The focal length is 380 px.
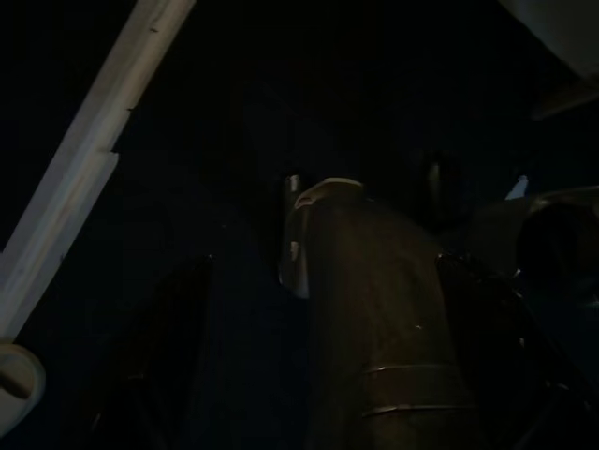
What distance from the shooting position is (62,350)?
56.2 centimetres

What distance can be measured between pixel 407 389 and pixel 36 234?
58.4 cm

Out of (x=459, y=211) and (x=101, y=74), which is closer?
(x=101, y=74)

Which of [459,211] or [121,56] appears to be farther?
[459,211]

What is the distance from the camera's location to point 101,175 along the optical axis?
53.5 cm

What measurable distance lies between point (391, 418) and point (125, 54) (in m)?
0.57

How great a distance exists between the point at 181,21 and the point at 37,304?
45.3 cm

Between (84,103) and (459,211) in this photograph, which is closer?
(84,103)

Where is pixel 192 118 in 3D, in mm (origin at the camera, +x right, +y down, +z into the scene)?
(-162, -154, 558)

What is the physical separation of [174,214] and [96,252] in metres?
0.12

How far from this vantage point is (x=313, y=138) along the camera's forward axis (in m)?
0.61

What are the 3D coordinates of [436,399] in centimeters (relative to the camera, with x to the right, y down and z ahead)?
(3.5, 4.5, 9.8)

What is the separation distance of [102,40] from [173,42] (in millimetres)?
92

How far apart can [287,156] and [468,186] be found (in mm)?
301

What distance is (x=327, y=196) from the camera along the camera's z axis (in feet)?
0.92

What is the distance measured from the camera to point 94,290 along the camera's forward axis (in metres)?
0.56

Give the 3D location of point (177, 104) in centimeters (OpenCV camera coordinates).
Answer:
(-18.1, -17.2, 54.8)

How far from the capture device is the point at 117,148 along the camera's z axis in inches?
21.04

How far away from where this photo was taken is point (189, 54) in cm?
54.1

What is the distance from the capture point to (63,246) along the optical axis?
53.9 centimetres

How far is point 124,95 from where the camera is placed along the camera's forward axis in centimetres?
52.4
